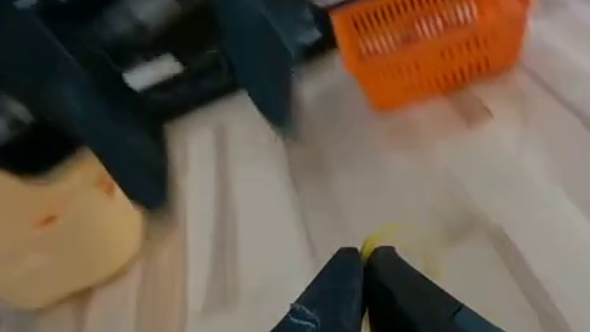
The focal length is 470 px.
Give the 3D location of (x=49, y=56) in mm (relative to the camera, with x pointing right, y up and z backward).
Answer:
(-74, 33, -147)

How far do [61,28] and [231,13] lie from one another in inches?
2.67

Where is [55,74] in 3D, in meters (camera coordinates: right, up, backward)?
(-0.072, 0.027, -0.147)

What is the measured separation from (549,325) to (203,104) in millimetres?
417

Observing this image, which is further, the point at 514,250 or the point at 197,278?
the point at 197,278

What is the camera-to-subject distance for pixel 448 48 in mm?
363

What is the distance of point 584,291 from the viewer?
0.232 meters

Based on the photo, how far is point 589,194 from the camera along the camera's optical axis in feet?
0.890

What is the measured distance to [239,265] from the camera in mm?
343

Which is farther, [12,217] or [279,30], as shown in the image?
[12,217]

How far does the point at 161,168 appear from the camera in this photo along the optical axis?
14.2 cm

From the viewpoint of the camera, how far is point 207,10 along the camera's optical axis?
0.180m

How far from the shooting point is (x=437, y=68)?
1.235 ft

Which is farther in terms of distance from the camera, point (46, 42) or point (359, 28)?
point (359, 28)

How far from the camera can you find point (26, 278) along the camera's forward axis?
0.355 metres

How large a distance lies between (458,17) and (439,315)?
43.7cm

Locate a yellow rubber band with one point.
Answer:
(369, 245)

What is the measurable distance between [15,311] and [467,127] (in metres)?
0.404
